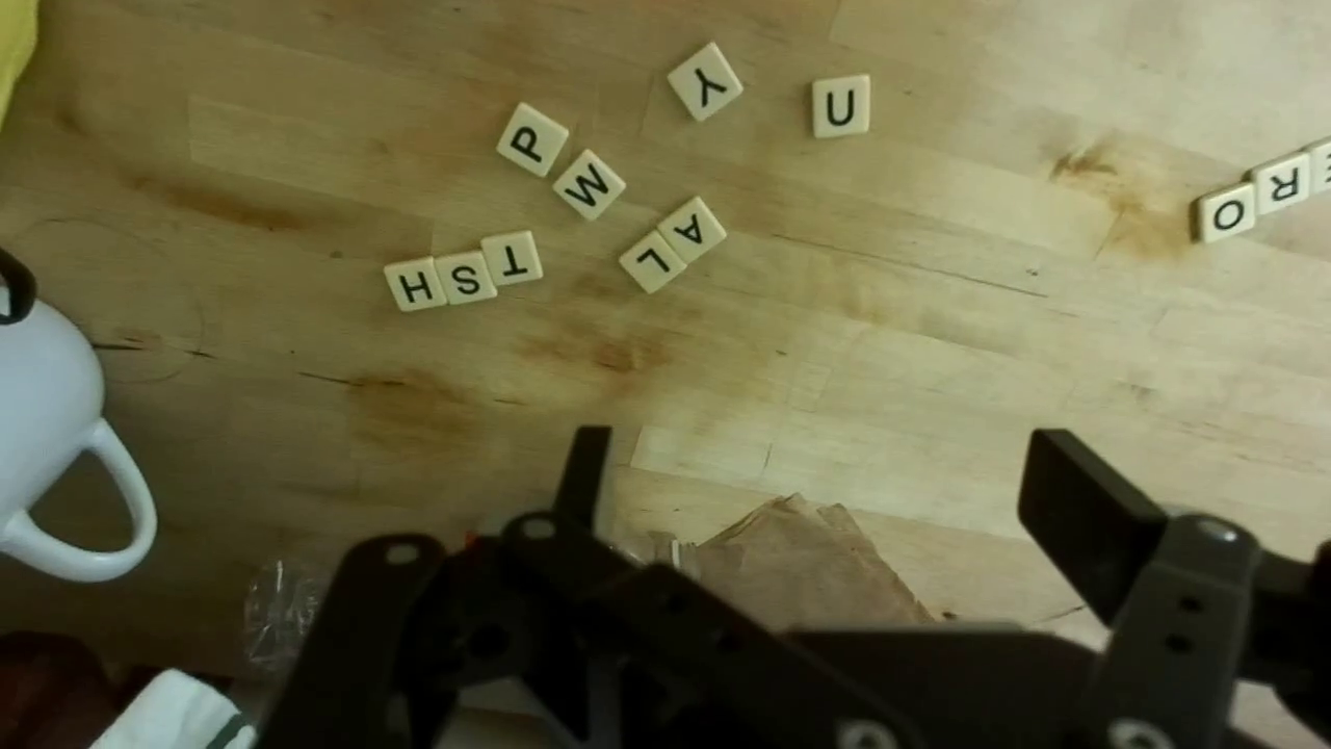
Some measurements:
Q1. How wide must the gripper open to fit around the tile located at 704,81?
A1. 19 mm.

Q2. Calculate the distance from the white mug located at 53,391 to the tile located at 704,81.
A2. 247 mm.

